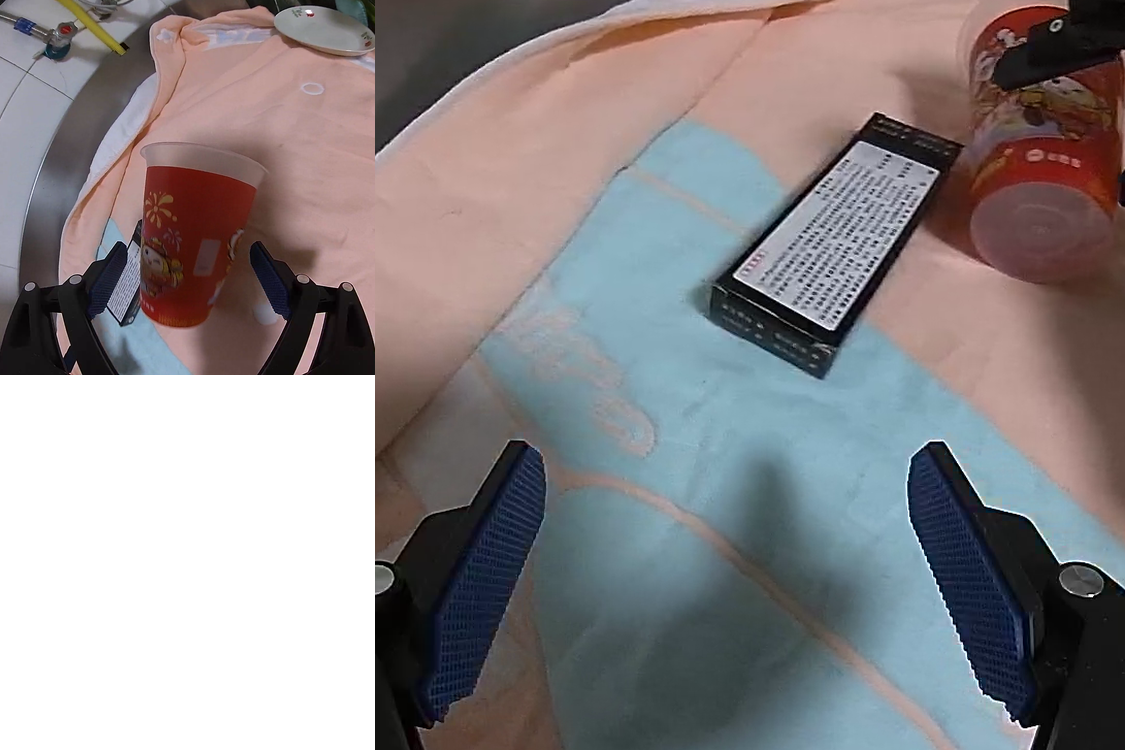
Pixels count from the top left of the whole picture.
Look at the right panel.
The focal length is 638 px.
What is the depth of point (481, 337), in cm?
20.1
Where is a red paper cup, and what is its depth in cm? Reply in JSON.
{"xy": [1048, 159], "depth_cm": 19.4}
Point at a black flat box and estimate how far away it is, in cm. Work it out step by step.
Location: (841, 236)
Endpoints: (789, 205), (890, 267)
Size in pixels = sqrt((890 - 789)^2 + (267 - 205)^2) = 119 px
Real size ≈ 4.1 cm
Distance = focal length * real size / size in pixels = 638 * 4.1 / 119 = 22.0 cm
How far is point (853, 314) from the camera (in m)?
0.19
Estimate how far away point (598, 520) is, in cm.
16.5
